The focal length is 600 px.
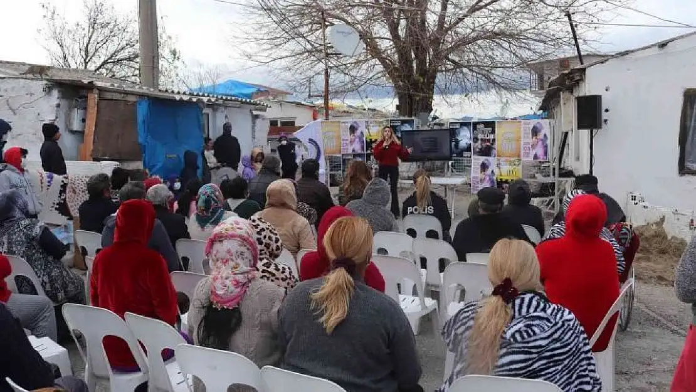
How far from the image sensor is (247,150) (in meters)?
15.5

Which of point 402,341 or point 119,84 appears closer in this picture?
point 402,341

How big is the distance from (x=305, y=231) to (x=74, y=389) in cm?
227

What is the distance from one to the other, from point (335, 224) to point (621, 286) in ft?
9.26

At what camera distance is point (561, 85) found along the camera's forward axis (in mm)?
13156

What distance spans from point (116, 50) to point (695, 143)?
26.2m

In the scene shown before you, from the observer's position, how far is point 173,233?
17.5ft

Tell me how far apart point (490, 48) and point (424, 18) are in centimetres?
207

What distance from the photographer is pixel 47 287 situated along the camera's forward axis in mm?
4637

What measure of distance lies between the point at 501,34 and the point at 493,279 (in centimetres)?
1556

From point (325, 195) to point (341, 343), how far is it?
400 centimetres

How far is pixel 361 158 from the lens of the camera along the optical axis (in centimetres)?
1348

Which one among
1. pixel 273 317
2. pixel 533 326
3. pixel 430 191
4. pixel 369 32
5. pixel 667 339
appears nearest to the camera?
pixel 533 326

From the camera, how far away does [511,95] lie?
18234mm

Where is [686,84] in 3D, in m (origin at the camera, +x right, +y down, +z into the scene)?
(5.07, -1.66, 9.05)

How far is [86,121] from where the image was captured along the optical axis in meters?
10.4

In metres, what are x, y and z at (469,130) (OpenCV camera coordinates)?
(2.52, -1.37, 12.58)

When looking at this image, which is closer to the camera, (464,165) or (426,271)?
(426,271)

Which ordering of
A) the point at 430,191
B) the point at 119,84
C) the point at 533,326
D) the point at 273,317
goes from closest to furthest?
1. the point at 533,326
2. the point at 273,317
3. the point at 430,191
4. the point at 119,84

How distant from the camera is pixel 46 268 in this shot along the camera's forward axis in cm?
463

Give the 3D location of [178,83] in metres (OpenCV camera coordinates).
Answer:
(-8.50, -5.62, 30.28)

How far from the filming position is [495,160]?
12047 mm

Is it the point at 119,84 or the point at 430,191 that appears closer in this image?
the point at 430,191
